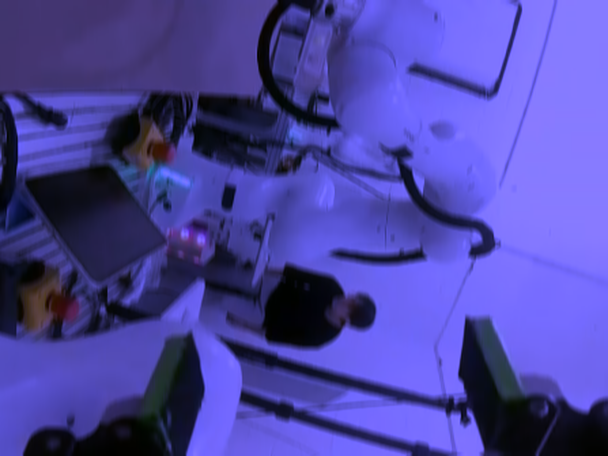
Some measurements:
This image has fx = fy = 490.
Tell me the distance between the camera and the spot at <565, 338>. 4.80 metres.
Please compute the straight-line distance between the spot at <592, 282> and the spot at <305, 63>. 3.96 metres.
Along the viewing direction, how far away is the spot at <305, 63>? 2.60 metres.
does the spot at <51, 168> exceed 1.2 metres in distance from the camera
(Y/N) N.
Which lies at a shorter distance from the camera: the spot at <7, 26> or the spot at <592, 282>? The spot at <7, 26>.
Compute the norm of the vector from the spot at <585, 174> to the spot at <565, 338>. 1.79 metres.
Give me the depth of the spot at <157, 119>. 0.93 metres.
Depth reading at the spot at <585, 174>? 4.39 metres.
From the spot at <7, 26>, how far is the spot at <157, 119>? 0.62 metres.
